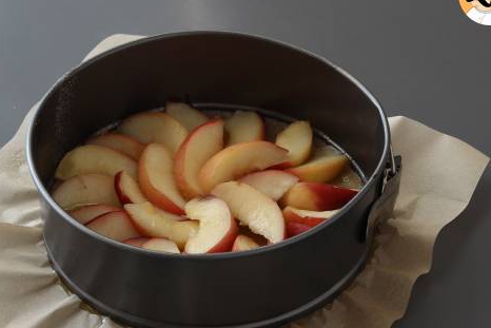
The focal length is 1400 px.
The depth at the round cake pan at (214, 275) is 75.8 centimetres.
To fit around the peach slice at (239, 162), the fingers should spread 2.0 centimetres.
The real-world length of the peach slice at (239, 162) comes to approximately 5.6 centimetres.
From one end to the other, the pan rim at (222, 254) is roughly 20.4 centimetres.
The estimate for the length of the fruit arrangement in pan at (202, 180) is 19.1 centimetres.
Out of the pan rim at (222, 254) and the peach slice at (239, 162), closest to the camera is the pan rim.
